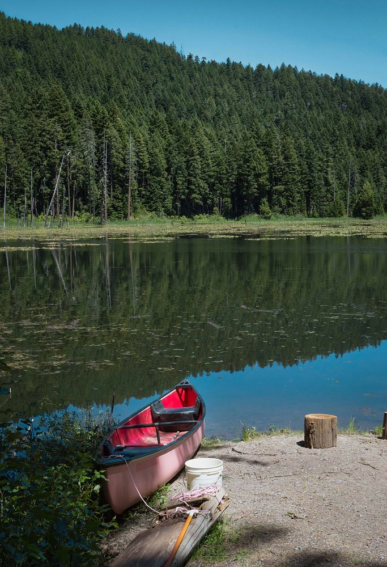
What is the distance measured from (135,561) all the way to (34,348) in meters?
9.14

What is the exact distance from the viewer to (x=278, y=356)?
13.1 m

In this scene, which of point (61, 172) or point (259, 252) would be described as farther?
point (61, 172)

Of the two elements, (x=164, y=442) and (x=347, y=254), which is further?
(x=347, y=254)

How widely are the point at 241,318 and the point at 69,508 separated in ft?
37.4

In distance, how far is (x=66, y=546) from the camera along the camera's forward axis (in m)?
4.90

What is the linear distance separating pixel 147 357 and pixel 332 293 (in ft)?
32.3

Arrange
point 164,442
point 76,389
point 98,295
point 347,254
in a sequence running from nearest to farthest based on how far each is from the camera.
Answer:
point 164,442 < point 76,389 < point 98,295 < point 347,254

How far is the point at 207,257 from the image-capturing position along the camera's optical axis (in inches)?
1334

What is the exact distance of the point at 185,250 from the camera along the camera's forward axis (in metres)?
39.2

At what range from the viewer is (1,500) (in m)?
4.99

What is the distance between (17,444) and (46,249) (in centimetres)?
3593

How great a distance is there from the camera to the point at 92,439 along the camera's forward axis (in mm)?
7773

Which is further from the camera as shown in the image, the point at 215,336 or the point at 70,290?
the point at 70,290

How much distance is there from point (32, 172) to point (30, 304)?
61.8 metres

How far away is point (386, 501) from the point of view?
257 inches

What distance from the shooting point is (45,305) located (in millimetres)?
19391

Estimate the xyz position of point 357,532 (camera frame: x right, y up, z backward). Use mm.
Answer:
(1545, -2336, -5902)

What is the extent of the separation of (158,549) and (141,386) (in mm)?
5873

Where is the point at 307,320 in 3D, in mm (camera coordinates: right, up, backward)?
(2971, -963, -16297)

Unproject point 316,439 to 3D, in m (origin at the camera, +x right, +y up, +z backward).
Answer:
(1.60, -2.03, -8.18)

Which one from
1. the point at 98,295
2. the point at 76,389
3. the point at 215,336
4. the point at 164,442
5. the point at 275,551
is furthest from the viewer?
the point at 98,295

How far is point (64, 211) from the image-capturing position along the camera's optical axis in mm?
76875
